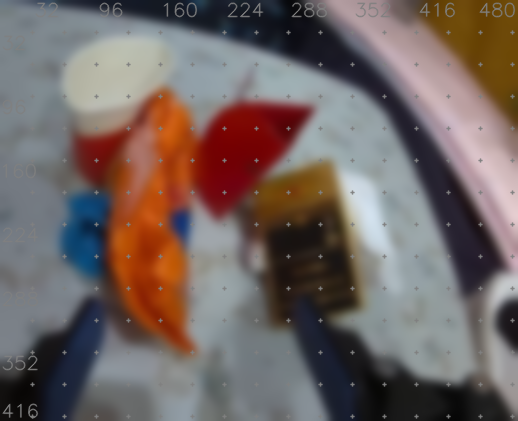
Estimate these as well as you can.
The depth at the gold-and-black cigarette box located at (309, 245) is 209 mm.
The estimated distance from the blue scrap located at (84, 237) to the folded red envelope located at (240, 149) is 96 mm.
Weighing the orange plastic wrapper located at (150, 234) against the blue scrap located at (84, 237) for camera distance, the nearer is the orange plastic wrapper.
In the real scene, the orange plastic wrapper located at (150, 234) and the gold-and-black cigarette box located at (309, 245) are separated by 106 mm, point to point.
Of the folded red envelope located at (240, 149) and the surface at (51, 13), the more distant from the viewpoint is the surface at (51, 13).
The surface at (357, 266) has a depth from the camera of 196 mm.
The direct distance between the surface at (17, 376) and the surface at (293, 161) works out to 276 mm.
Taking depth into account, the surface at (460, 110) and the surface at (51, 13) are 712 mm apart.
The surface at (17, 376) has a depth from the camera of 60 mm.
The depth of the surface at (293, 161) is 309 mm.
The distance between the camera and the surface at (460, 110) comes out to 604 mm.
